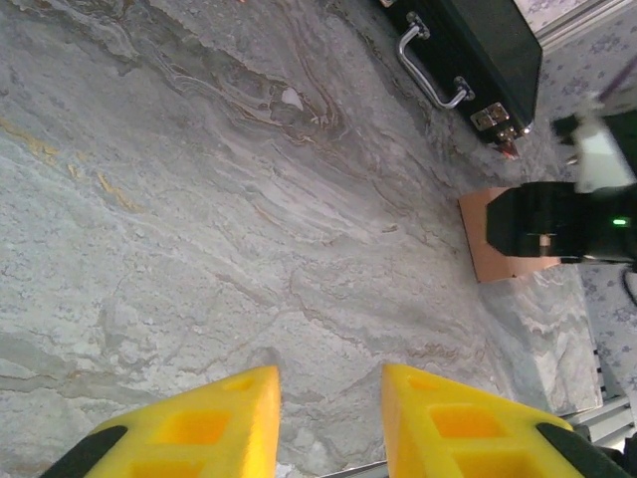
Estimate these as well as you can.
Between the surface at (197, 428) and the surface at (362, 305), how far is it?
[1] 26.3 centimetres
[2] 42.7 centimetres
1

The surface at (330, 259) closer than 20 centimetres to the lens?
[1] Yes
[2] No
2

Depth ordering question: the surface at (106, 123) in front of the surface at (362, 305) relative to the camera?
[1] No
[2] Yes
2

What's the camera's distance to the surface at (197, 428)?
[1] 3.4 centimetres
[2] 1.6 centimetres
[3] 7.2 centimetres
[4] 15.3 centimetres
3

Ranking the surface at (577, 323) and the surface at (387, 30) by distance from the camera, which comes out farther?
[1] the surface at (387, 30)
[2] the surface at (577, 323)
2

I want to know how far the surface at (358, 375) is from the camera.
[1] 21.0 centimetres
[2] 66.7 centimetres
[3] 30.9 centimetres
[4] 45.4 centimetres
3

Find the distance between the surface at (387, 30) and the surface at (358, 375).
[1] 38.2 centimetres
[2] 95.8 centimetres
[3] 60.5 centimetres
1

